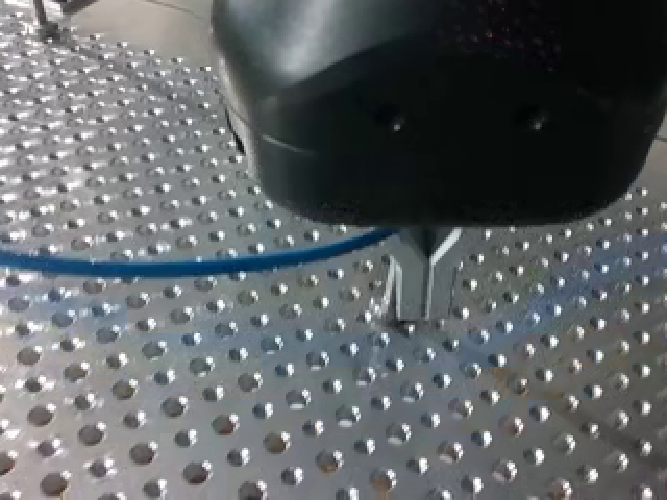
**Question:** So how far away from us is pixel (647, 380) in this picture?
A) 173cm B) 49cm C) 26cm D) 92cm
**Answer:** C

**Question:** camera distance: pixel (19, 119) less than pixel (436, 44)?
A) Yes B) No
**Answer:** B

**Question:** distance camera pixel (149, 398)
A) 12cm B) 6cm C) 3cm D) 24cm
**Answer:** D

